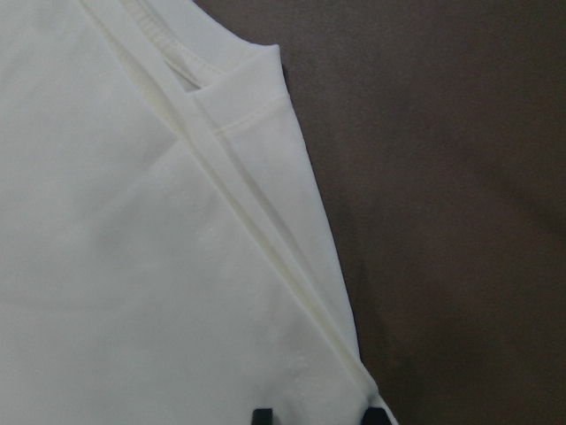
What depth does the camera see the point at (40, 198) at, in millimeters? The depth is 187 mm.
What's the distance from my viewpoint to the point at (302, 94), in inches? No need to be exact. The depth is 7 in.
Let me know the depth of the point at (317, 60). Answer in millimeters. Close to 168 mm.
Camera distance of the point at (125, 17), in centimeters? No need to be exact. Approximately 19 cm.
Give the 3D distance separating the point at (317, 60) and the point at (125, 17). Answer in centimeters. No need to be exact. That's roughly 9 cm.
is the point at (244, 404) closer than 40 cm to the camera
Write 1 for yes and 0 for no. 1
